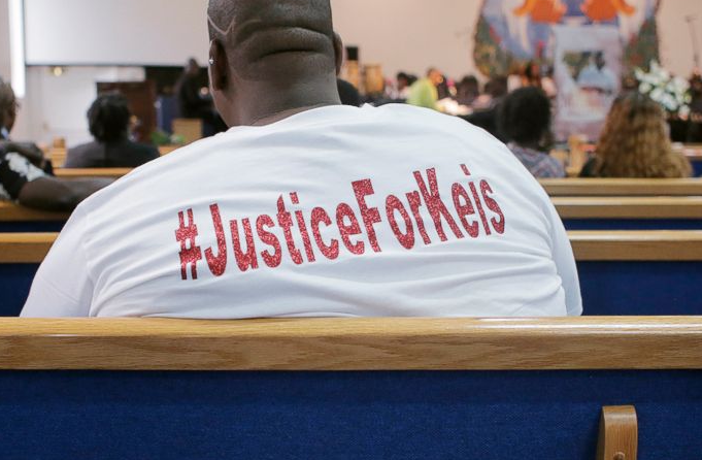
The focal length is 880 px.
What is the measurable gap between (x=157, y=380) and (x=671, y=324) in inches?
18.6

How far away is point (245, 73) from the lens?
1.21m

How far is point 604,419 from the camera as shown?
2.60 ft

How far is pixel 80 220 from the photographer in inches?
41.5

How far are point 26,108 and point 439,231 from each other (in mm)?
10923

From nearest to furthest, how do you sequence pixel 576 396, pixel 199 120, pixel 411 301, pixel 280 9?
pixel 576 396
pixel 411 301
pixel 280 9
pixel 199 120

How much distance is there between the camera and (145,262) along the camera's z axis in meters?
0.96

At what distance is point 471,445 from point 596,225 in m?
1.43

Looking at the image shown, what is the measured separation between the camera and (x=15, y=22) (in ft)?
35.6

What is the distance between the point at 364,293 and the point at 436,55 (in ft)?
38.8

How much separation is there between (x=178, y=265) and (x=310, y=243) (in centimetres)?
14

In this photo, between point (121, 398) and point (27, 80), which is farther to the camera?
point (27, 80)

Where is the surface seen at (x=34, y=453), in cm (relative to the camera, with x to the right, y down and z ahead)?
(-29, 21, 84)

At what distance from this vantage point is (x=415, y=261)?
97 cm

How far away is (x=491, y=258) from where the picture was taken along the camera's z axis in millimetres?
1010

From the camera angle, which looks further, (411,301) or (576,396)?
(411,301)

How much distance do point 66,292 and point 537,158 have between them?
97.5 inches

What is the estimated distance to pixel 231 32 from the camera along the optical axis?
1215 mm

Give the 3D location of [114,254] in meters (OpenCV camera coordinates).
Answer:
(-0.26, 0.03, 0.99)

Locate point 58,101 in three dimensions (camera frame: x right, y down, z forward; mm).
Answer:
(-3757, -1656, 11501)

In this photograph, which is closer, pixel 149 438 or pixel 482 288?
pixel 149 438

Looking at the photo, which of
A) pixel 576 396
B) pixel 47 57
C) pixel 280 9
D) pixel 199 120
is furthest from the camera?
pixel 47 57

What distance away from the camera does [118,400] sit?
0.83 metres
